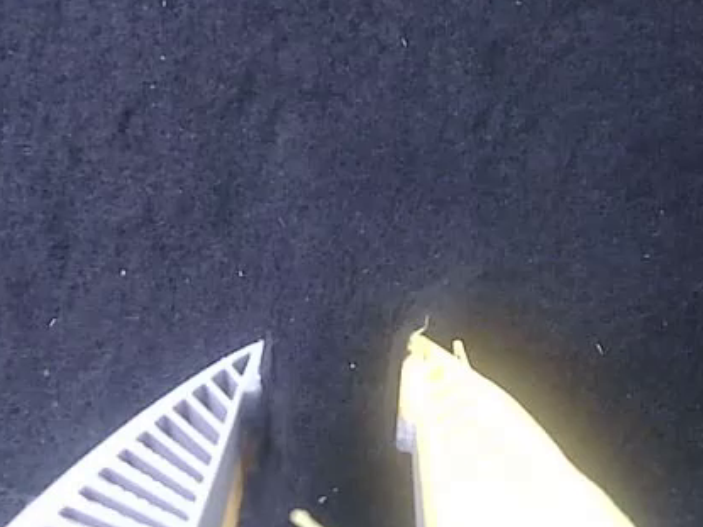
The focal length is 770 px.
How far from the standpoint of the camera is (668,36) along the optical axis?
171 millimetres

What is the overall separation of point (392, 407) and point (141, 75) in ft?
0.306

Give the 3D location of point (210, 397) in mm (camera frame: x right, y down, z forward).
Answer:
(-22, 21, 120)

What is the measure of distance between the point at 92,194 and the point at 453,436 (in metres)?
0.102

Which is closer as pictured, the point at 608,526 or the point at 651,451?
the point at 608,526

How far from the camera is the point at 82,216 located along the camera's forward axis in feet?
0.547

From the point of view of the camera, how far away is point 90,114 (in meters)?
0.174

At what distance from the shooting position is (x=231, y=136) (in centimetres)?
17.1

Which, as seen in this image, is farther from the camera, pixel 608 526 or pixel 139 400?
pixel 139 400

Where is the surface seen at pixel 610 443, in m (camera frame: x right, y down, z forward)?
(0.050, 0.035, 0.151)

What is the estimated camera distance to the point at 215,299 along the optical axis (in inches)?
6.37

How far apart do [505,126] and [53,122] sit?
0.332 ft

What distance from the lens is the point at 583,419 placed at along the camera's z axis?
0.498 feet

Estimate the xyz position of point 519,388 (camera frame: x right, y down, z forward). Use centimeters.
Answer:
(3.3, 2.5, 15.4)

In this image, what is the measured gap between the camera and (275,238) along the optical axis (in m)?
0.164

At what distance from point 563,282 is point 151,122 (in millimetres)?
96

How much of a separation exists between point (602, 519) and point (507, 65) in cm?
11.1

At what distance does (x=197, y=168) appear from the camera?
0.169m

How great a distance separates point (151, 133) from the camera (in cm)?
17.2

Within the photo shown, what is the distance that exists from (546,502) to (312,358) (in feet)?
0.243
